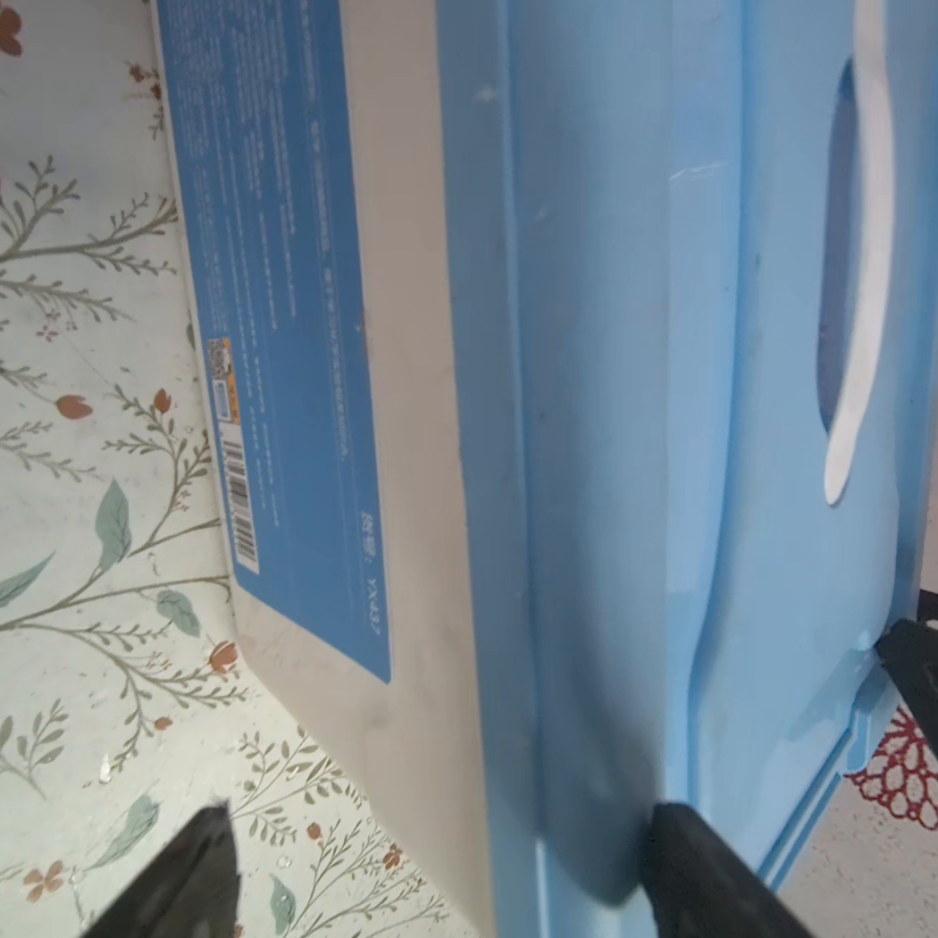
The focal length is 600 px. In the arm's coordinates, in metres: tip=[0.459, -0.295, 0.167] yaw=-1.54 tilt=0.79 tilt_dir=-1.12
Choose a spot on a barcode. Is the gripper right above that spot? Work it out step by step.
Barcode: pixel (228, 444)
Where the gripper would land: (126, 591)
Error right in the image ≈ 0.025 m
Error up in the image ≈ 0.048 m
Image right, in the arm's axes = (cos(yaw), sin(yaw)) = (cos(-1.54), sin(-1.54)) = (0.031, -1.000)
Image up, in the arm's axes = (-sin(yaw), cos(yaw)) = (1.000, 0.031)
Move = error right * image right + error up * image up = 0.025 * (0.031, -1.000) + 0.048 * (1.000, 0.031) = (0.049, -0.024) m
Goal = tip + move = (0.459, -0.295) + (0.049, -0.024) = (0.508, -0.319) m
Distance to move = sqrt(0.049^2 + (-0.024)^2) = 0.055 m
Lined up (within 0.02 m)? 0.055 >= 0.02, so no
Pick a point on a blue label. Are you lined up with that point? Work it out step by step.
Blue label: pixel (252, 42)
Where the gripper would land: (126, 591)
Error right in the image ≈ 0.015 m
Error up in the image ≈ 0.140 m
Image right, in the arm's axes = (cos(yaw), sin(yaw)) = (cos(-1.54), sin(-1.54)) = (0.031, -1.000)
Image up, in the arm's axes = (-sin(yaw), cos(yaw)) = (1.000, 0.031)
Move = error right * image right + error up * image up = 0.015 * (0.031, -1.000) + 0.140 * (1.000, 0.031) = (0.140, -0.011) m
Goal = tip + move = (0.459, -0.295) + (0.140, -0.011) = (0.599, -0.306) m
Distance to move = sqrt(0.140^2 + (-0.011)^2) = 0.140 m
Lined up (within 0.02 m)? 0.140 >= 0.02, so no
